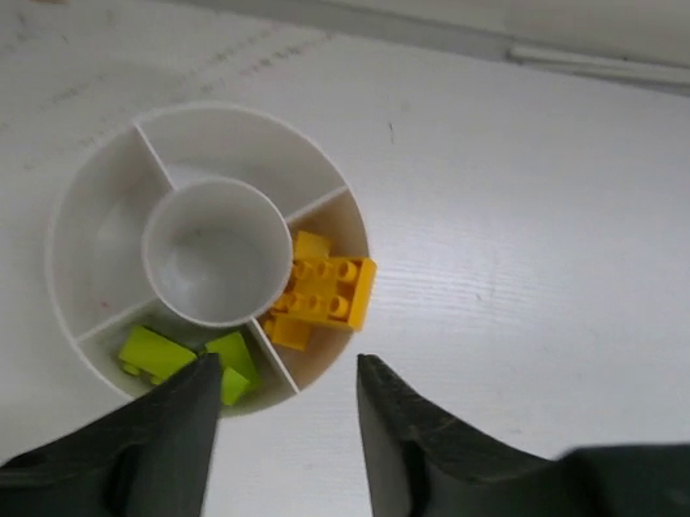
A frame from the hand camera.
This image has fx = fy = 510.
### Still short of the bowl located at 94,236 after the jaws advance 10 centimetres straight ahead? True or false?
true

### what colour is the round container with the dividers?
the round container is white.

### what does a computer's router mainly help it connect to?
a network or the internet

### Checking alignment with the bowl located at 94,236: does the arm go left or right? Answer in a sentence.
With respect to the fingers, the bowl located at 94,236 is located on the left.

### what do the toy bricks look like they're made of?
hard plastic

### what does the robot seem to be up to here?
it seems to be sorting toy bricks by colour into a divided container.

